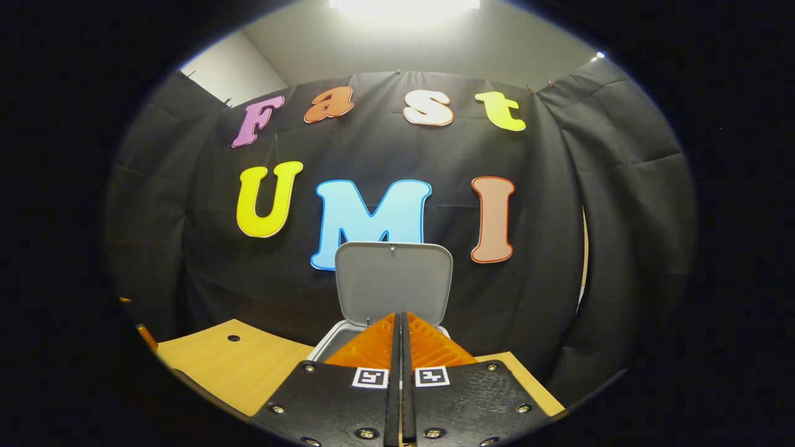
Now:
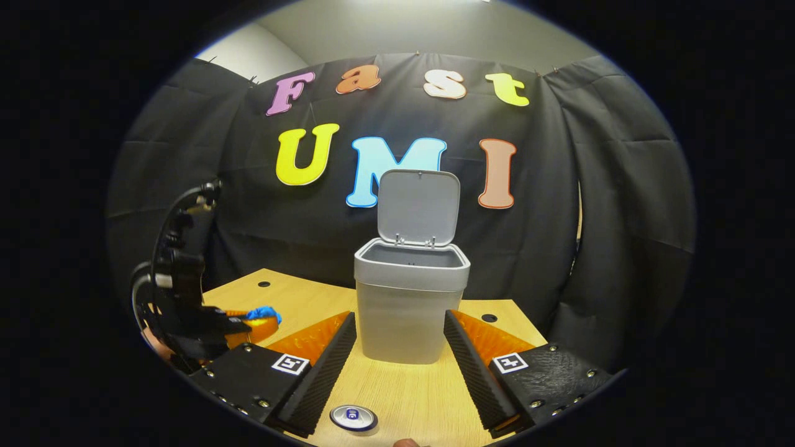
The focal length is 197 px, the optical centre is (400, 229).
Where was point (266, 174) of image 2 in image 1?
[228, 219]
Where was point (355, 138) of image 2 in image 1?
[321, 180]
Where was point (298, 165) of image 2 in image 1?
[258, 212]
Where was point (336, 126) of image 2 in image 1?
[300, 166]
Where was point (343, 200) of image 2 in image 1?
[308, 260]
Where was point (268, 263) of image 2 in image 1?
[239, 313]
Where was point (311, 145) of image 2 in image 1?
[272, 188]
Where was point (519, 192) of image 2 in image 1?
[518, 239]
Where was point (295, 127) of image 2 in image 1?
[257, 164]
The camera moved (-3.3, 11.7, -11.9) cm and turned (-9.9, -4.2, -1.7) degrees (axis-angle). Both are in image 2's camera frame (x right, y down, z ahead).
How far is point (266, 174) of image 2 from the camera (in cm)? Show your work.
In image 1: (228, 219)
Lens distortion: too large to triangulate
Depth ~ 71.4 cm
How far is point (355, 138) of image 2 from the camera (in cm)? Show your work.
In image 1: (321, 180)
Lens distortion: too large to triangulate
Depth ~ 67.4 cm
